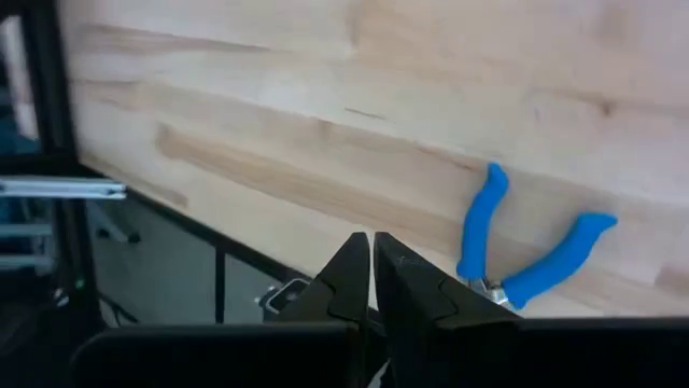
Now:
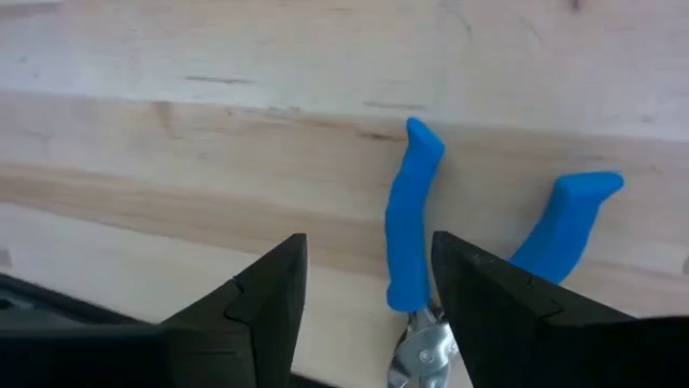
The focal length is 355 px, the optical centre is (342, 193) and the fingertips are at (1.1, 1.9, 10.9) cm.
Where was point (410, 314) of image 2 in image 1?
[470, 281]
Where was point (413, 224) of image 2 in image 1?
[481, 227]
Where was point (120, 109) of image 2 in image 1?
[293, 120]
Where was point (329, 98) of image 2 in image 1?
[438, 138]
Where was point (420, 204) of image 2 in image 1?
[488, 217]
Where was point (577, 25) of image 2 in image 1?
[608, 125]
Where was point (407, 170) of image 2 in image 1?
[483, 196]
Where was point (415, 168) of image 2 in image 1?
[488, 195]
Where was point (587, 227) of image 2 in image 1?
[590, 246]
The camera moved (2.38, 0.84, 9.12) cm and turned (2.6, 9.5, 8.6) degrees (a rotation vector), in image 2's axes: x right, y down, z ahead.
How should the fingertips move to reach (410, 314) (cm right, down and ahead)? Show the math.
Match in image 1: (470, 281)
Lens distortion: small
Without the rotation = (470, 281) rotated by (-2.6, -9.5, -8.6) degrees = (420, 279)
Parallax in y = 279 - 314 = -35 px
Pixels from centre = 279 - 193 = 86 px
Depth = (focal length * move down - pixels from centre * move ahead) / parallax = (355 * 0.84 - 86 * 9.12) / (-35) = (298.2 - 784.32) / (-35) = -486.12 / (-35) = 13.9 cm
Right of the camera = (x - centre x) * depth / focal length = (410 - 342) * 13.9 / 355 = 2.7 cm
Down from the camera = (y - centre y) * depth / focal length = (314 - 193) * 13.9 / 355 = 4.7 cm
Offset = (right, down, depth) - fingertips = (2.7, 4.7, 13.9) - (1.1, 1.9, 10.9) = (1.6, 2.8, 3.0) cm
If I closed now, would that point be between the fingertips? no
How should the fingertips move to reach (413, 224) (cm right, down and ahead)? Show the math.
Match in image 1: (481, 227)
Lens distortion: small
Without the rotation = (481, 227) rotated by (-2.6, -9.5, -8.6) degrees = (422, 225)
Parallax in x = 422 - 413 = 9 px, too small to triangulate
Depth: about 13.5 cm
Right of the camera = (x - centre x) * depth / focal length = (413 - 342) * 13.5 / 355 = 2.7 cm
Down from the camera = (y - centre y) * depth / focal length = (224 - 193) * 13.5 / 355 = 1.2 cm
Offset = (right, down, depth) - fingertips = (2.7, 1.2, 13.5) - (1.1, 1.9, 10.9) = (1.6, -0.7, 2.6) cm
If I closed now, would that point be between the fingertips? no
